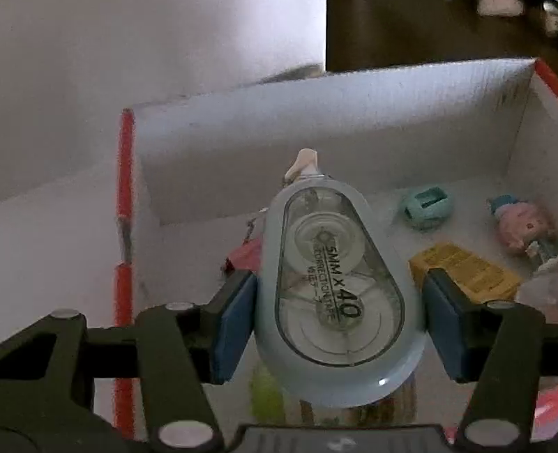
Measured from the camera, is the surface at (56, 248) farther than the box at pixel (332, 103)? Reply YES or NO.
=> YES
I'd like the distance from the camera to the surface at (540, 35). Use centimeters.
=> Approximately 186.2 cm
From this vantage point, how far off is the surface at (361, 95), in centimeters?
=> Approximately 30.8 cm
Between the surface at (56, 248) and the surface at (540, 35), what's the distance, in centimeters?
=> Approximately 210.6 cm
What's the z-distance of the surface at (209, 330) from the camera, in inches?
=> Approximately 4.1 in
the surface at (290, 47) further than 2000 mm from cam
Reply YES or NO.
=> NO
